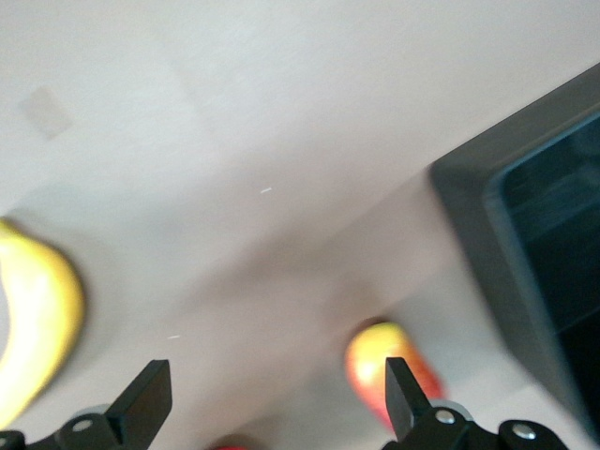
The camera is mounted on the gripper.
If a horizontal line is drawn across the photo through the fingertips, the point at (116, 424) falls below it.
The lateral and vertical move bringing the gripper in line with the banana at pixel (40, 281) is 6.8 in to the left and 0.7 in up.
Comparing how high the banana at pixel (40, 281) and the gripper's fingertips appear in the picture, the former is higher.
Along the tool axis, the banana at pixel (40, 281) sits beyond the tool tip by 3.5 in.
